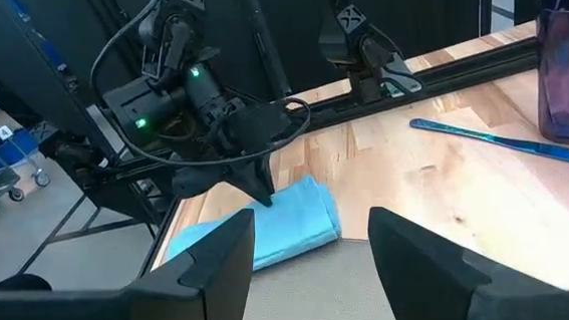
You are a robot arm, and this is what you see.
Operator: Say the depth of the point at [160, 279].
Robot: Approximately 6.0 cm.
Operator: Would the point at [403, 271] be farther from the viewpoint than the point at [253, 40]? Reply YES or NO.
Robot: NO.
Operator: Find the distance between the point at [231, 212] and the camera.
Robot: Approximately 49.4 cm.
